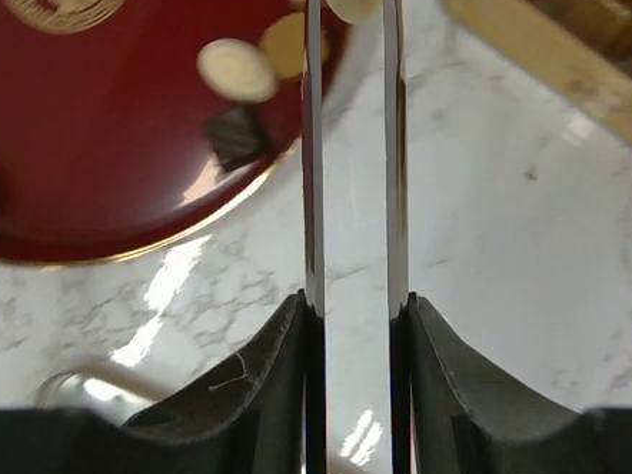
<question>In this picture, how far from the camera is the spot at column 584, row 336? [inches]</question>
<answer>10.7in</answer>
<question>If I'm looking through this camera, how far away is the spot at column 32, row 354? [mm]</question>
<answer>307mm</answer>
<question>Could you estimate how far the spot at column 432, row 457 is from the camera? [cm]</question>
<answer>9.4cm</answer>
